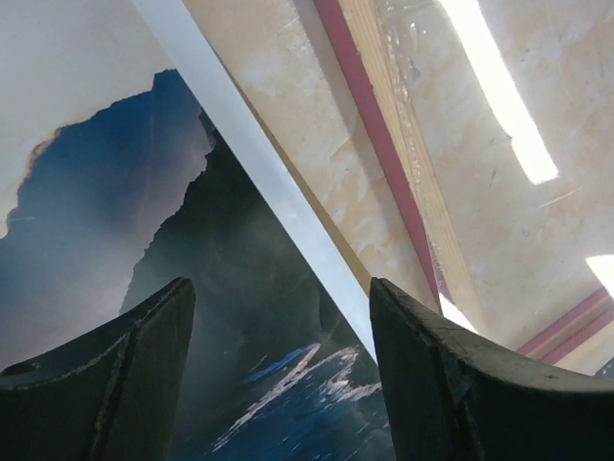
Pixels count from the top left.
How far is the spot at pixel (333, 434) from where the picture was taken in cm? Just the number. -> 26.2
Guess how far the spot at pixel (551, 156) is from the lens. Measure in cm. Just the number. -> 25.7
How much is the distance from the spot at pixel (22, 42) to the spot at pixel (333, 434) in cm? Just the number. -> 25.5
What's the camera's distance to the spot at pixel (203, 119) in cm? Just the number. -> 17.1
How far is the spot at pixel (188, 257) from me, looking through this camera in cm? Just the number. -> 18.8
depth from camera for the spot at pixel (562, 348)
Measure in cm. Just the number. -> 32.5
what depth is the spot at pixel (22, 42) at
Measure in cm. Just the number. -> 13.9
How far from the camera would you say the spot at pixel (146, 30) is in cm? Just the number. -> 15.2
